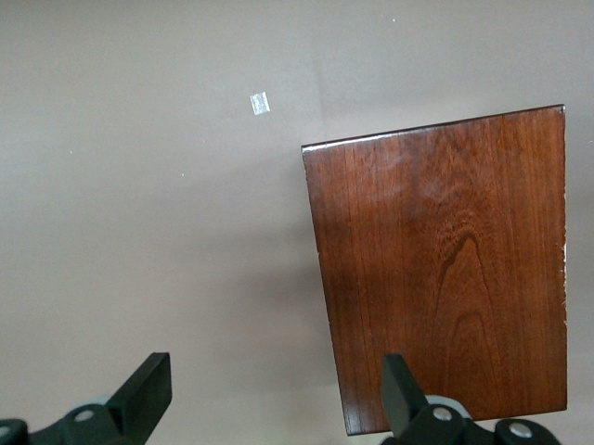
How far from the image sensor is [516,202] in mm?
360

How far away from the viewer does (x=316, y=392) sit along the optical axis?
25.56 inches

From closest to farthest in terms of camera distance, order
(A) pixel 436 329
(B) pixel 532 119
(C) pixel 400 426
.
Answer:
(C) pixel 400 426
(B) pixel 532 119
(A) pixel 436 329

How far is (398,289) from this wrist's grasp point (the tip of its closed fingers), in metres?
0.247

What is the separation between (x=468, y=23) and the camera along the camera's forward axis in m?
0.515

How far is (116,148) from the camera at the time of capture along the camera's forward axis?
1.868 ft

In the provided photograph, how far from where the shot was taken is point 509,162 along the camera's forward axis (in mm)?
352

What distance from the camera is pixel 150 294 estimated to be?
620mm

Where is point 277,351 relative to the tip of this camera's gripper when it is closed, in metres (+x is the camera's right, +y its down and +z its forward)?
(-0.030, 0.159, 0.470)

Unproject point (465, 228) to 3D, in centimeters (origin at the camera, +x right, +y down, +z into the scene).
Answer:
(17.0, 0.2, 36.7)

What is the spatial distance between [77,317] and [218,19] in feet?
1.812

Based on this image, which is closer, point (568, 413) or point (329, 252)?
point (329, 252)

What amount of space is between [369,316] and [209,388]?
41.0 centimetres

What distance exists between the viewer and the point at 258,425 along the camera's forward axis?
2.190ft

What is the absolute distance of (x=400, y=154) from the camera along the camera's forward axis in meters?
0.353

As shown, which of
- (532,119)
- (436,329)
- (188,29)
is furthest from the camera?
(188,29)

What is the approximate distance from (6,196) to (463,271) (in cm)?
70.1

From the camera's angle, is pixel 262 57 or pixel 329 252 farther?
pixel 262 57

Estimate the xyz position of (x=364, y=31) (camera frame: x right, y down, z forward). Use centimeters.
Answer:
(9.4, -28.5, 52.2)

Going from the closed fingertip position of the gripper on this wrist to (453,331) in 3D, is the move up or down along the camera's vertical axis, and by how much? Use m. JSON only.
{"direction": "down", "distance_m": 0.053}

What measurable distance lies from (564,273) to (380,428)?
267mm

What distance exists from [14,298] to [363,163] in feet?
2.156

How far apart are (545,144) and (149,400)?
39.3 cm

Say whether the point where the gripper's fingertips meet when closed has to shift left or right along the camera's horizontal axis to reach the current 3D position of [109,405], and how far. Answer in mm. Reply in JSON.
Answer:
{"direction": "left", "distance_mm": 51}

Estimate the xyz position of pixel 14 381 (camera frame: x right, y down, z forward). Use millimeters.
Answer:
(-531, 288, 664)

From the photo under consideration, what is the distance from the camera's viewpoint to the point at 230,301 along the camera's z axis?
2.025 feet

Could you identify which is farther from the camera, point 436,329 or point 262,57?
point 262,57
